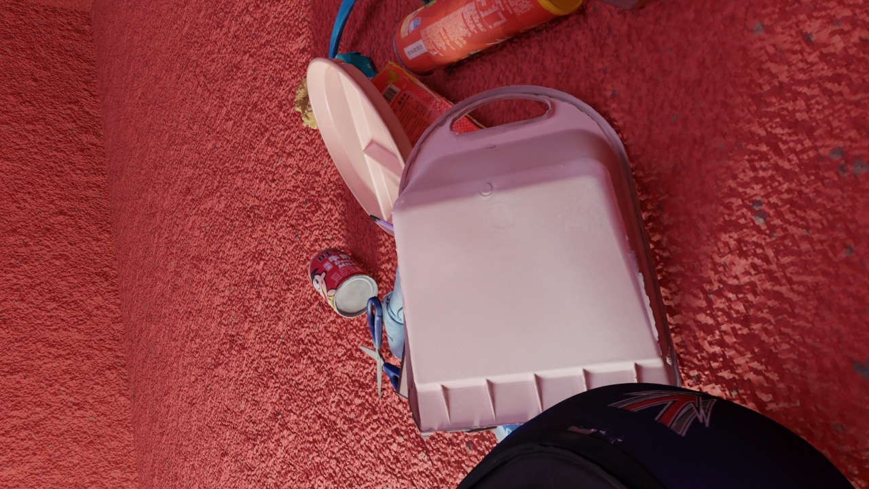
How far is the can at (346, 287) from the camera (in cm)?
85.8
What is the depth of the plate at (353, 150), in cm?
72.5
